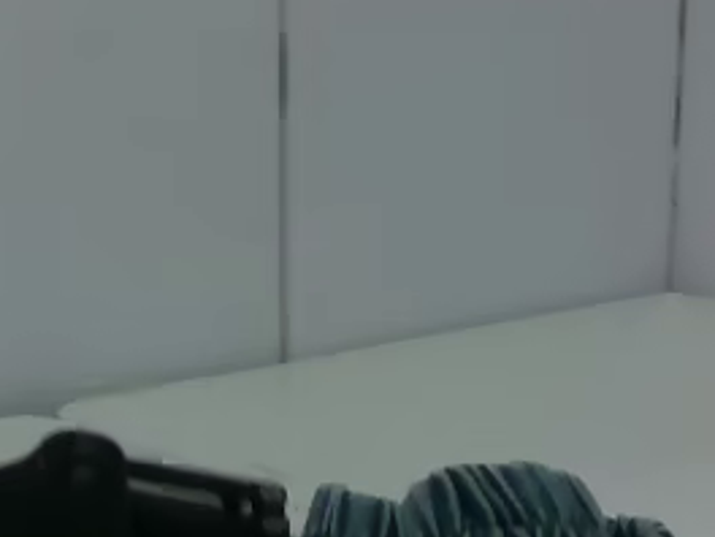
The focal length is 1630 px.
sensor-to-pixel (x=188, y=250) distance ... 106 centimetres
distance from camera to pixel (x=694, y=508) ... 81 centimetres
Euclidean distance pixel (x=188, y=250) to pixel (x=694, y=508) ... 39 centimetres
